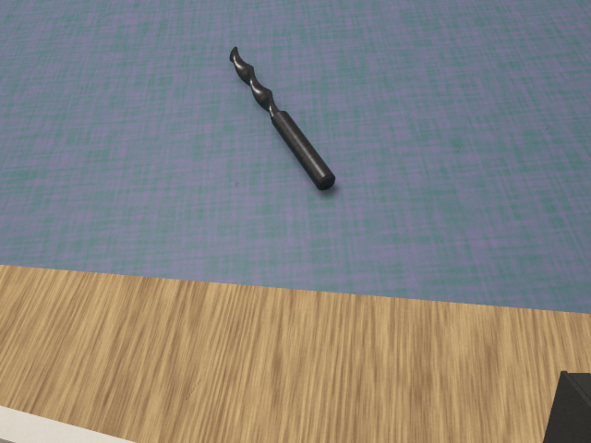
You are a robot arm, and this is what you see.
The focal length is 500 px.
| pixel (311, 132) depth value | 237 mm. |
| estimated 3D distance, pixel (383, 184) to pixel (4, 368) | 162 mm. |
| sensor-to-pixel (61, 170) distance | 233 mm. |
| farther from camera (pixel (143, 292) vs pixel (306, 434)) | Pixel (143, 292). |
